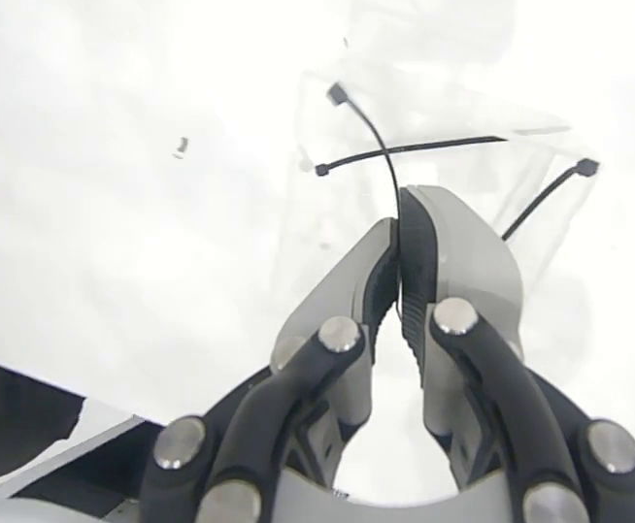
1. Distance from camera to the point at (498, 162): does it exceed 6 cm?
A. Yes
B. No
A. Yes
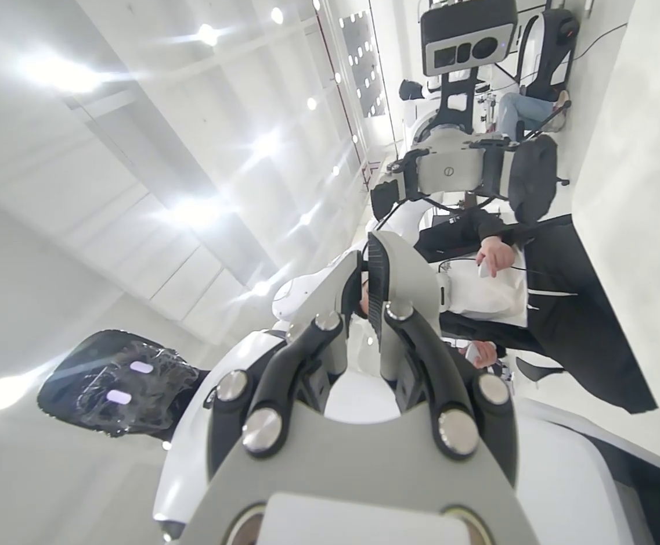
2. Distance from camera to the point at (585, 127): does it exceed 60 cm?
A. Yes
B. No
A. Yes
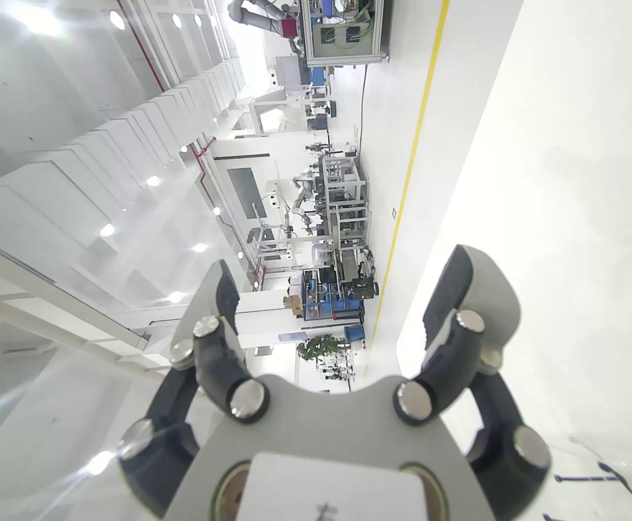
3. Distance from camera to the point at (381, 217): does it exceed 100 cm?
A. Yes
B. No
A. Yes
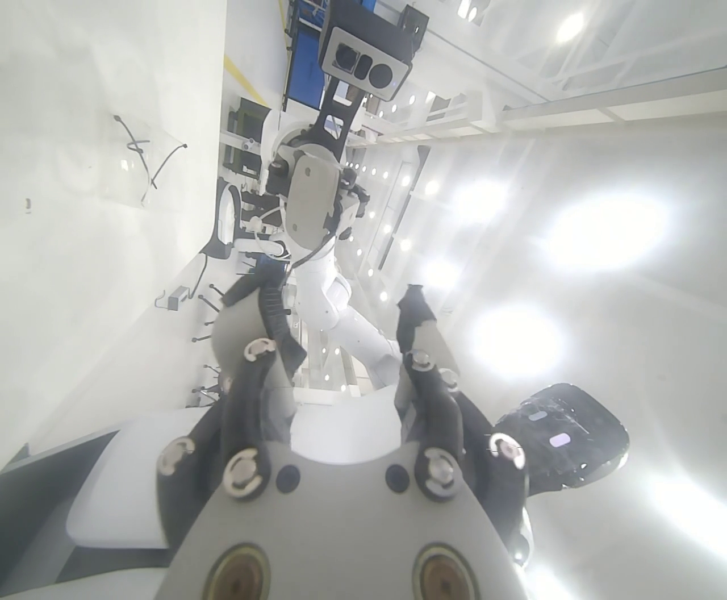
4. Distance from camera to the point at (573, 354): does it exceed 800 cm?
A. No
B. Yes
A. No
